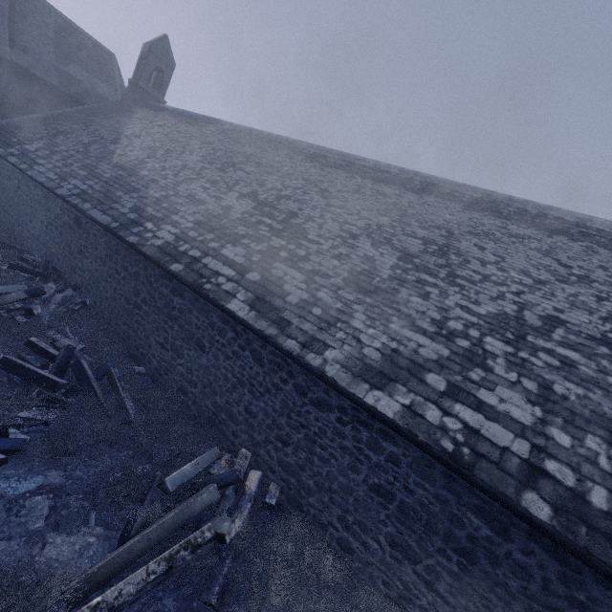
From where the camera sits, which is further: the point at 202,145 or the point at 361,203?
the point at 202,145

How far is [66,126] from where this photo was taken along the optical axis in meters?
16.0

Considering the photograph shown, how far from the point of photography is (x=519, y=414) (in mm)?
4766

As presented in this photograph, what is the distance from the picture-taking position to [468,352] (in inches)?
221

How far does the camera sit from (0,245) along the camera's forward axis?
34.1 ft

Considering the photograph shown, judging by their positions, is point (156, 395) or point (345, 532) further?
point (156, 395)

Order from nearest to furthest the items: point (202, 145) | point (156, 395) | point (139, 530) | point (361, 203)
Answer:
1. point (139, 530)
2. point (156, 395)
3. point (361, 203)
4. point (202, 145)

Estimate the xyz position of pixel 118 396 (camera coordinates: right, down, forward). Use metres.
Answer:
(-3.83, 1.84, 6.23)

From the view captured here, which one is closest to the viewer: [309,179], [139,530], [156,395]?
[139,530]

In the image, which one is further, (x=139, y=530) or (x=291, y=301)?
(x=291, y=301)

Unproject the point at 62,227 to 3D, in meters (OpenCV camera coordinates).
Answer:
(-8.41, -2.73, 10.58)

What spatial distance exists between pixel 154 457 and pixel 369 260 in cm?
620

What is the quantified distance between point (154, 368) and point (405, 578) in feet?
22.0

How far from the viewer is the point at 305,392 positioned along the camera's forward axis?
5688 mm

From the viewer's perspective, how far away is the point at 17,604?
9.87 ft

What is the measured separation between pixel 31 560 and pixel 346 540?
4.28 metres

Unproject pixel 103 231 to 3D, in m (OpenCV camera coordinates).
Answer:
(-6.19, -2.27, 9.36)

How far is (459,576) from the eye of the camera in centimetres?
432

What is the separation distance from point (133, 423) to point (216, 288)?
3148 millimetres

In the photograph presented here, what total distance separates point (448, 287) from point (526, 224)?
14.6 feet

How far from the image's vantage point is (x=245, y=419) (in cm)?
629

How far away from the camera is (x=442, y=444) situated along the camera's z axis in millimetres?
4457

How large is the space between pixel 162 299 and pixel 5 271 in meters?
6.17
